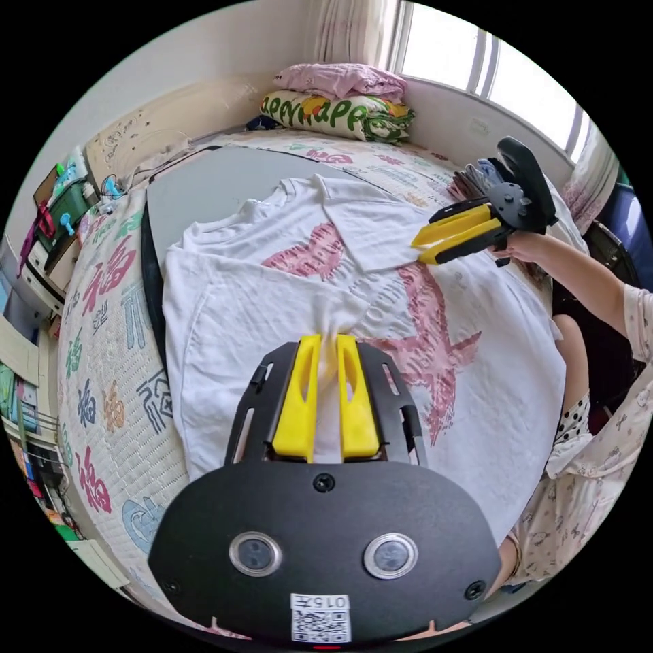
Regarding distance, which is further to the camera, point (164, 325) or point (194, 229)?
point (194, 229)

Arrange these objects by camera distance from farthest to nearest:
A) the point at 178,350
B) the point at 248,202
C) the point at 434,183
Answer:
the point at 434,183
the point at 248,202
the point at 178,350

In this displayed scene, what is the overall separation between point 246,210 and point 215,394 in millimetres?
489

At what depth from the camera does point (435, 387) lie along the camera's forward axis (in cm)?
28.2

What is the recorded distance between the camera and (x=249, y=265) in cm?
36.4

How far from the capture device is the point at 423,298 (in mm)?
350

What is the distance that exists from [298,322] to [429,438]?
28.4 centimetres

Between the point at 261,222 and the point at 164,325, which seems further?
the point at 261,222

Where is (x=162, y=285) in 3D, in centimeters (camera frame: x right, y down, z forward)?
(-39.9, -11.6, 34.5)

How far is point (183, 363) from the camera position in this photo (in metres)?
0.277

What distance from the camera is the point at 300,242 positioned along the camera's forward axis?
395 millimetres

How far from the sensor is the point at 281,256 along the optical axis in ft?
1.232

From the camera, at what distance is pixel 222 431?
23.9 cm

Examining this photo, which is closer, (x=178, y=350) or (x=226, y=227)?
(x=178, y=350)

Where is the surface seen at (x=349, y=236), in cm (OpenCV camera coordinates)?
(5.0, -22.7, 41.2)

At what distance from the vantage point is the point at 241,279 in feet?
1.143

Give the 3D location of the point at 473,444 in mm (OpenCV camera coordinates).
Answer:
(255, 195, 244)

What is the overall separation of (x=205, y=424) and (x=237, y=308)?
0.677ft

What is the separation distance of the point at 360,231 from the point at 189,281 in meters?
0.414

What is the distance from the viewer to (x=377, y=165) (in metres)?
0.770

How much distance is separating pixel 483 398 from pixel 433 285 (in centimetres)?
25.3

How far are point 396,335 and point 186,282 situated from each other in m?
0.448

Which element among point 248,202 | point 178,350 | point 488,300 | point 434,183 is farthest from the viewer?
point 434,183
